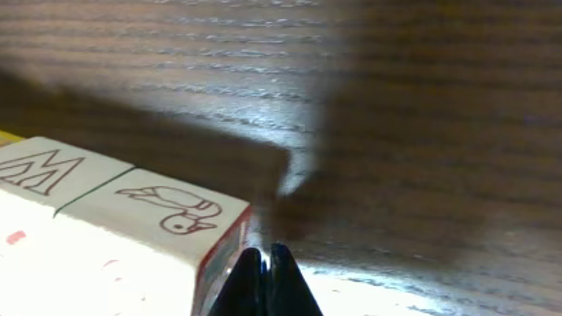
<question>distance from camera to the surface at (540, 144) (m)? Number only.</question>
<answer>0.084</answer>
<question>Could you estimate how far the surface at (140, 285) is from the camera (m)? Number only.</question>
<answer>0.081</answer>
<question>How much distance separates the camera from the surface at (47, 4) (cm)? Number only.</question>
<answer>10.3</answer>
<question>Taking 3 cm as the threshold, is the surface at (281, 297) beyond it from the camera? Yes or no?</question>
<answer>Yes.</answer>
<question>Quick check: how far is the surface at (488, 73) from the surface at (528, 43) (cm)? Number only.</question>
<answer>0.8</answer>
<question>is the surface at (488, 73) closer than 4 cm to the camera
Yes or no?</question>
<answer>No.</answer>
